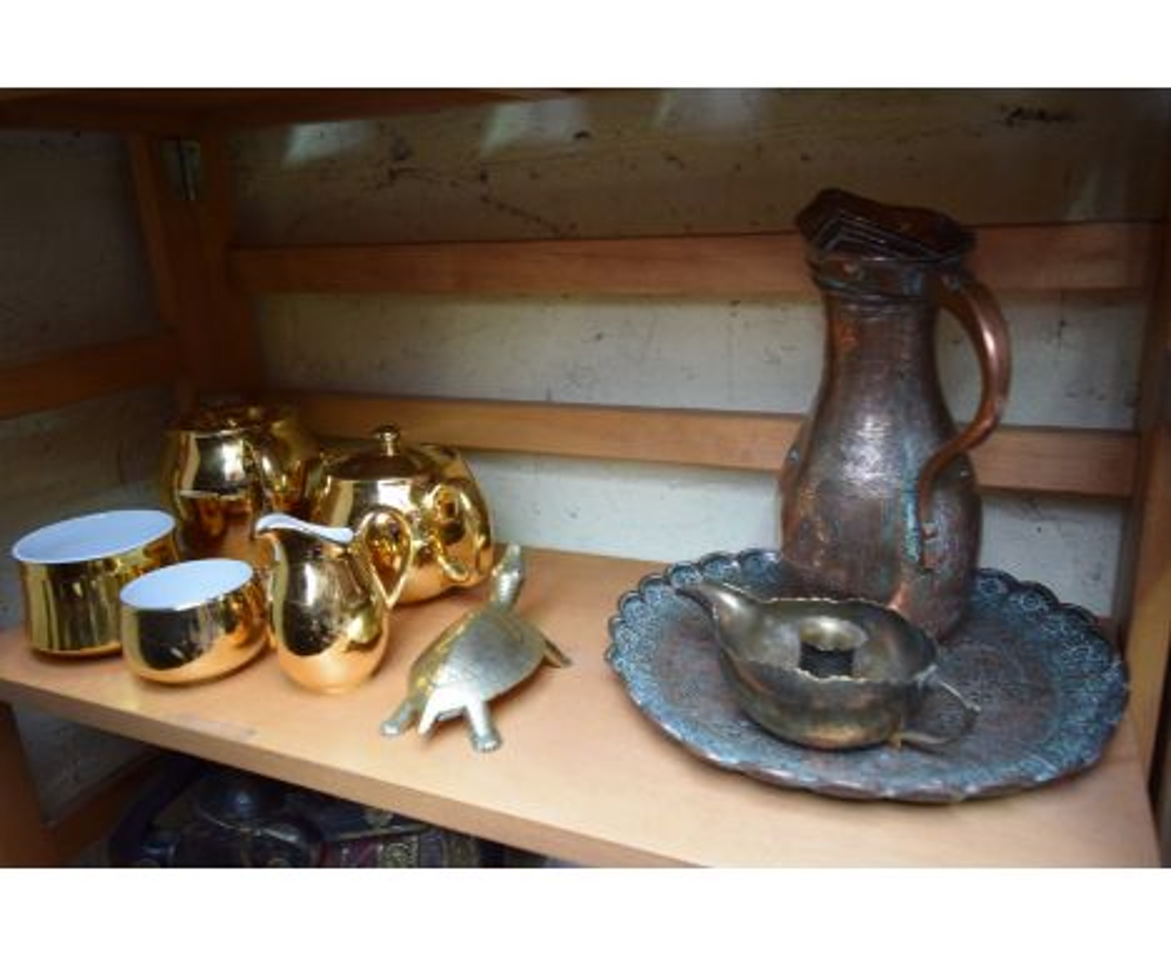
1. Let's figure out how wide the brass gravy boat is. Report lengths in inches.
Around 3.4 inches.
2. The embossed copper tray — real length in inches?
Around 12.1 inches.
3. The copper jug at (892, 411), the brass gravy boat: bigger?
The copper jug.
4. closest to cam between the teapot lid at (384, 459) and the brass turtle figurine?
The brass turtle figurine.
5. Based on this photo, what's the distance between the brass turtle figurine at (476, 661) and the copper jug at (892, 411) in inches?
Around 11.6 inches.
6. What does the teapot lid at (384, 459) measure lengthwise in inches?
Around 2.9 inches.
